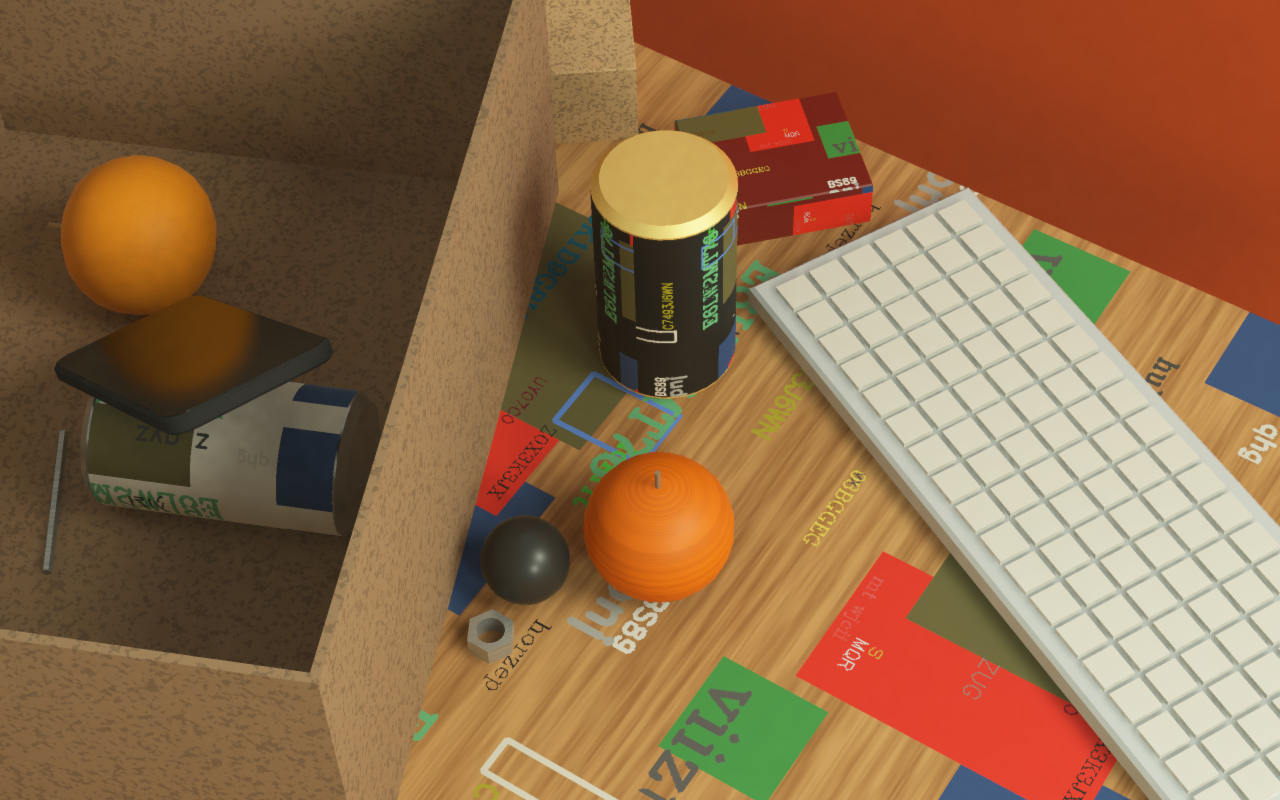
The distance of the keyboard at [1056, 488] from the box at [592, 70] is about 321 millimetres.
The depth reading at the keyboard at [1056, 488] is 1077 millimetres.
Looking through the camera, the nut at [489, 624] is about 1053 millimetres away.
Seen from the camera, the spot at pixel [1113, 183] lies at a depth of 1552 millimetres.
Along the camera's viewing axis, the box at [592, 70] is 1200 millimetres out.
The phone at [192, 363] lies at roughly 1004 millimetres from the camera.
